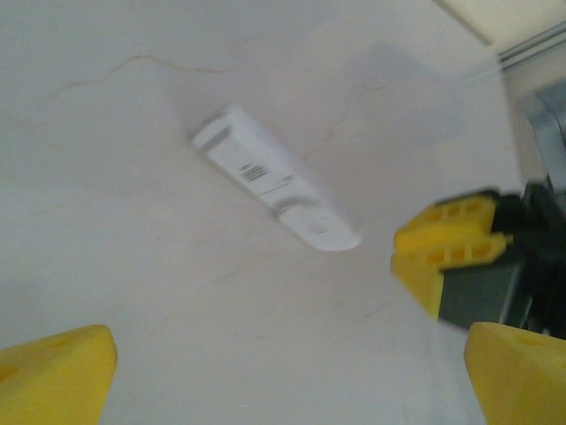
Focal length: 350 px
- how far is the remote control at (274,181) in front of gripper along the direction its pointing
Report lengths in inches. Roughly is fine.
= 7
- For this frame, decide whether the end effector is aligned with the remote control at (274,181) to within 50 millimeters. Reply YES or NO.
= YES
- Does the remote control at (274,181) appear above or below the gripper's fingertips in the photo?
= above
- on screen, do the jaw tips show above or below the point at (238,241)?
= below
